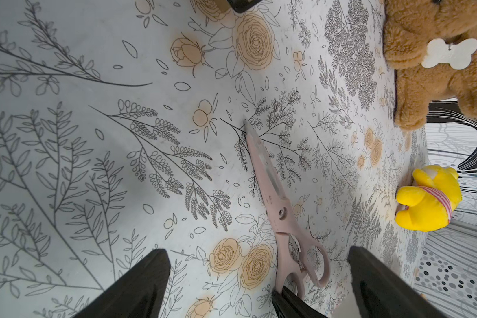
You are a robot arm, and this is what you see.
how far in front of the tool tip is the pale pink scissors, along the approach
7.3 cm
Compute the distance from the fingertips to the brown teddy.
34.3 cm
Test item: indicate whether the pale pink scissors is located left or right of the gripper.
Right
